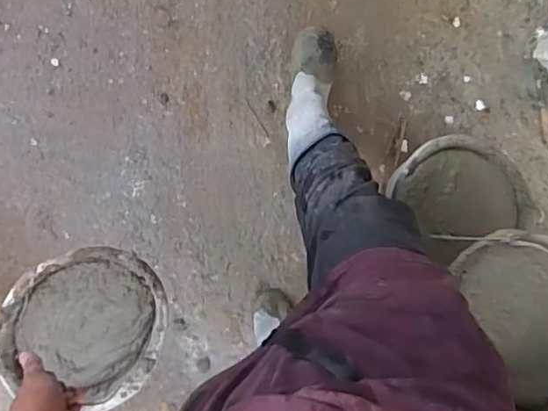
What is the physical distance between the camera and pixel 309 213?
796 mm

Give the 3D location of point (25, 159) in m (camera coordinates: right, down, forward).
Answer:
(-0.623, -0.122, 1.367)

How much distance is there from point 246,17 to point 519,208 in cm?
75.3

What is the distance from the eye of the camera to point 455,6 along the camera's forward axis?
4.189 feet

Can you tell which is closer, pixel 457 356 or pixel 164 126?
pixel 457 356

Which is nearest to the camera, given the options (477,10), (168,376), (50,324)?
(50,324)

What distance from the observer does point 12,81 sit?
1345 mm

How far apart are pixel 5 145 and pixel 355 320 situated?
3.657ft

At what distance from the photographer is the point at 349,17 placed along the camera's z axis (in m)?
1.276

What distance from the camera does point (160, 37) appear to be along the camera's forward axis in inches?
51.68

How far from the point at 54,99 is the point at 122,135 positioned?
7.61 inches

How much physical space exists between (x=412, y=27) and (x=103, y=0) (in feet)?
2.521

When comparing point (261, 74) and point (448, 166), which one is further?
point (261, 74)

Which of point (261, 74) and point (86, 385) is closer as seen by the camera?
point (86, 385)

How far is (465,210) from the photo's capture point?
3.100 feet

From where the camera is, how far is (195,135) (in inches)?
52.42

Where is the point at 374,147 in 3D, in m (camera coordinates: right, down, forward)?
(0.241, -0.145, 1.321)

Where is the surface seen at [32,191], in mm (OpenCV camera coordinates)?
(-603, -41, 1376)

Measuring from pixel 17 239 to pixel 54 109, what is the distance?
0.338 m

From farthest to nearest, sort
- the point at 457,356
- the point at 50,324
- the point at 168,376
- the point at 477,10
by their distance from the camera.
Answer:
1. the point at 168,376
2. the point at 477,10
3. the point at 50,324
4. the point at 457,356

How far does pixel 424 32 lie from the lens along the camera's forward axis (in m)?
1.288

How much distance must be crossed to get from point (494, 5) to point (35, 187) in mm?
1209

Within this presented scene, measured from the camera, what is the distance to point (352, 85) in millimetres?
1297
